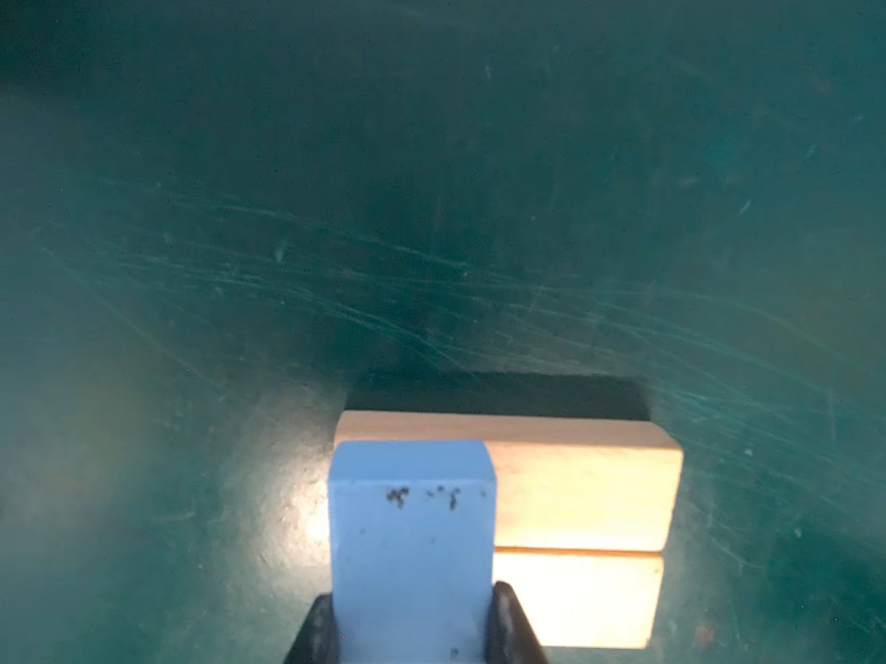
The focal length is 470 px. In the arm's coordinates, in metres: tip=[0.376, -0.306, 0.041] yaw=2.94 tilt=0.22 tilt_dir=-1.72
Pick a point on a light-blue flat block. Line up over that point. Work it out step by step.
Light-blue flat block: pixel (411, 533)
Spot straight below the gripper: (400, 610)
Gap right in the image ≈ 0.002 m
Gap up in the image ≈ 0.023 m
Image right, in the arm's axes = (cos(yaw), sin(yaw)) = (cos(2.94), sin(2.94)) = (-0.980, 0.200)
Image up, in the arm's axes = (-sin(yaw), cos(yaw)) = (-0.200, -0.980)
Move = gap right · image right + gap up · image up = 0.002 · (-0.980, 0.200) + 0.023 · (-0.200, -0.980) = (-0.007, -0.022) m
Target = tip + move = (0.376, -0.306) + (-0.007, -0.022) = (0.369, -0.328) m
Distance to move = √((-0.007)² + (-0.022)²) = 0.023 m
Lined up to begin with (within 0.02 m)? 0.023 ≥ 0.02, so no
